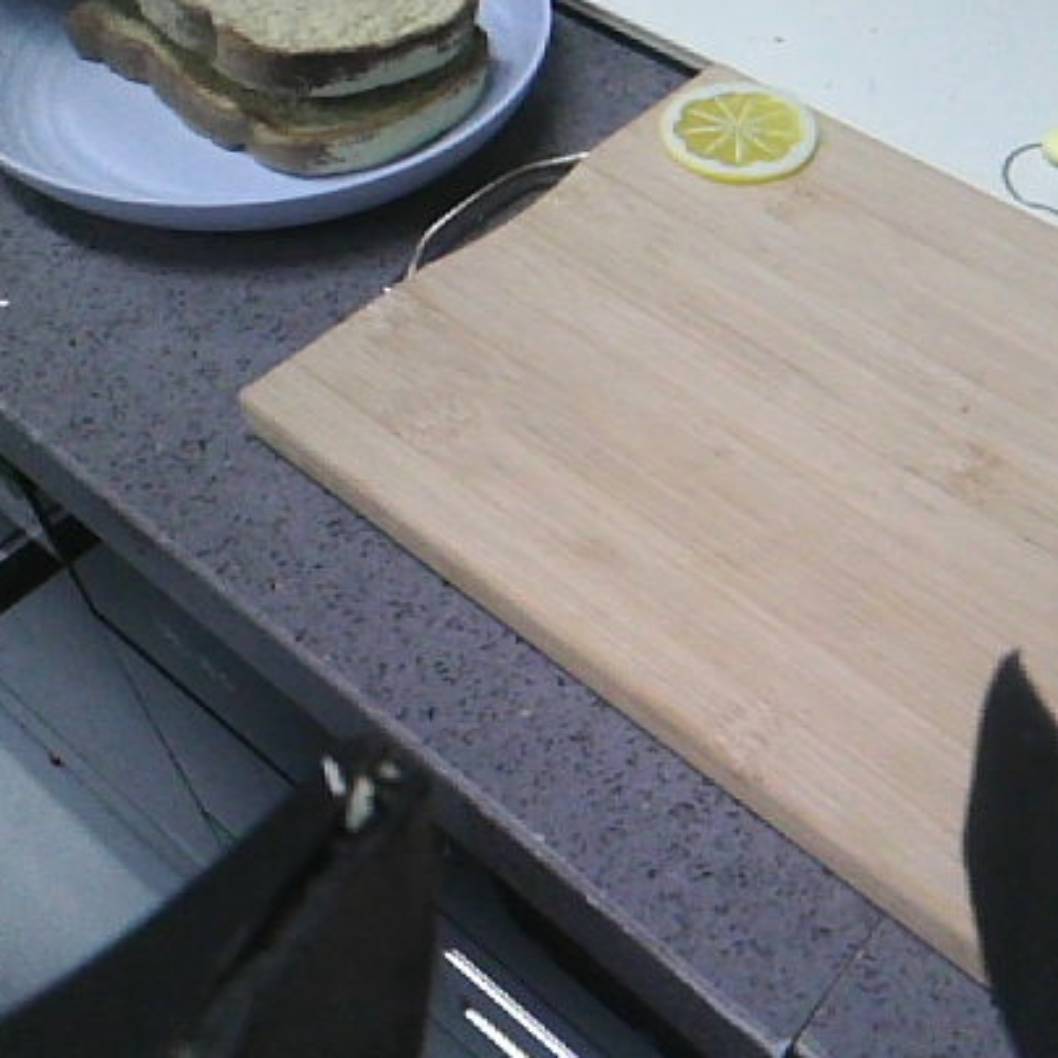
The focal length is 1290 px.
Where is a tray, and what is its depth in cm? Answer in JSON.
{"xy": [944, 24], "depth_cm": 55.8}
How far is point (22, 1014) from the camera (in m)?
0.073
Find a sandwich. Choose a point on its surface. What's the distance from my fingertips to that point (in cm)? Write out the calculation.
Where the fingertips would meet: at (698, 821), depth ~ 11.7 cm
Sandwich: at (291, 6), depth ~ 44.8 cm
Forward = object depth - fingertip depth = 44.8 - 11.7 = 33.1 cm
Right of the fingertips ~ -13.2 cm
Down from the fingertips ~ -19.1 cm
Distance = sqrt(forward**2 + right**2 + down**2) = sqrt(33.1**2 + (-13.2)**2 + (-19.1)**2) = 40.4 cm
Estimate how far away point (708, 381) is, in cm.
39.8
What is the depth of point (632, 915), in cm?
30.7
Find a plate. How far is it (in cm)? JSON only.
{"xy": [87, 137], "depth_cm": 48.1}
